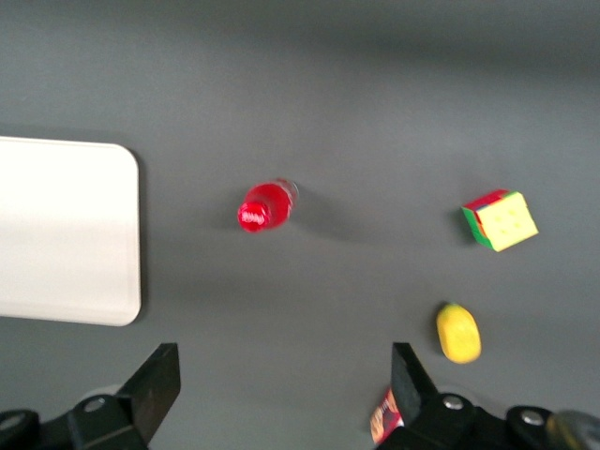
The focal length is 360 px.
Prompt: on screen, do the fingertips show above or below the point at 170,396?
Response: Above

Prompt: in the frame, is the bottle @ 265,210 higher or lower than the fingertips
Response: Higher

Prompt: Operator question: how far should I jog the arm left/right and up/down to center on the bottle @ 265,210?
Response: 27 mm left / 44 mm up

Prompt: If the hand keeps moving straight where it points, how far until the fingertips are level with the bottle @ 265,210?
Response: About 185 mm

